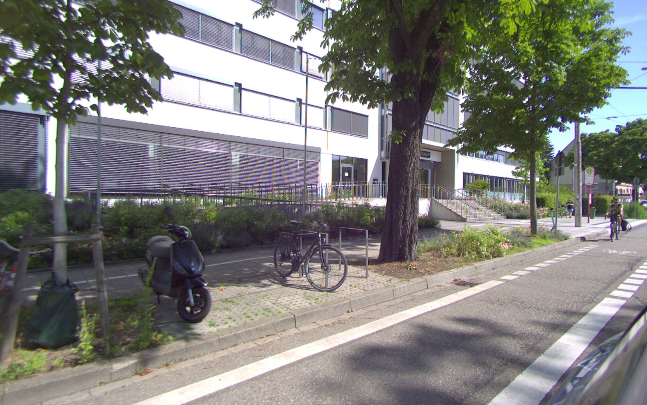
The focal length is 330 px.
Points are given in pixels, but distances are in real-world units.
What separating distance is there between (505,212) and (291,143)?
54.7ft

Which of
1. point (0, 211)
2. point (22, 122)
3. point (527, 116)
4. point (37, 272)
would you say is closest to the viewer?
point (37, 272)

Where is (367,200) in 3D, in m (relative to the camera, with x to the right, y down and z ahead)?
(2.15, 0.10, 14.77)

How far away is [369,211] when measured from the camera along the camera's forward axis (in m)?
13.6

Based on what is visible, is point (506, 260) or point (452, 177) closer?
point (506, 260)

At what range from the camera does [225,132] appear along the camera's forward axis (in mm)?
17336

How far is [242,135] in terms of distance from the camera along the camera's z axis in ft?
58.6

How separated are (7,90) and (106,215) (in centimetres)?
568

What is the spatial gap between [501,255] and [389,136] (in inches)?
176

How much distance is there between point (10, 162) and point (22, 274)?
23.2ft

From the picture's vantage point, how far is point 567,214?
26.9m

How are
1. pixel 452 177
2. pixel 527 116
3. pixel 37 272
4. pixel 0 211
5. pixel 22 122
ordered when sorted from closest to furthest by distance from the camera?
pixel 37 272
pixel 0 211
pixel 22 122
pixel 527 116
pixel 452 177

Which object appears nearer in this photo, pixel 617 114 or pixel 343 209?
pixel 343 209

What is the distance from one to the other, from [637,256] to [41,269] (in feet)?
46.8

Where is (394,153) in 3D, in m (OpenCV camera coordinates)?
(1.61, -0.93, 7.18)

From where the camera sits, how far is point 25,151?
1108 centimetres

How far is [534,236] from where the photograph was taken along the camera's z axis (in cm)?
1238

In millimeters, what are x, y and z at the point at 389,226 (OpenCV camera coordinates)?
(1512, 580, 7172)

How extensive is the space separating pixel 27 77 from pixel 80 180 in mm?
12412

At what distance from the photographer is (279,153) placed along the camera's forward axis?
63.5 feet

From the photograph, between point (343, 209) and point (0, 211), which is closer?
point (0, 211)

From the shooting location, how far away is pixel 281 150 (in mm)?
19500

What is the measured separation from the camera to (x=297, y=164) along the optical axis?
20.2m
